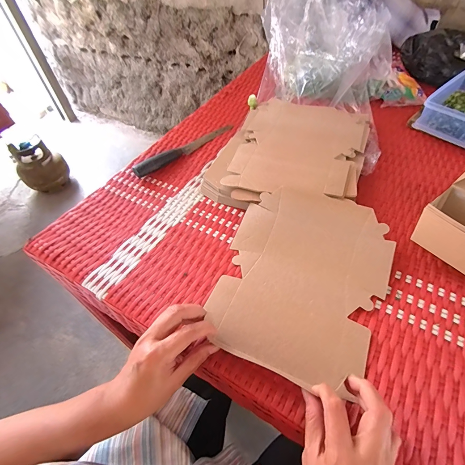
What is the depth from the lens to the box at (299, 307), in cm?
37.1
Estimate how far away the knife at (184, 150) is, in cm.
57.7
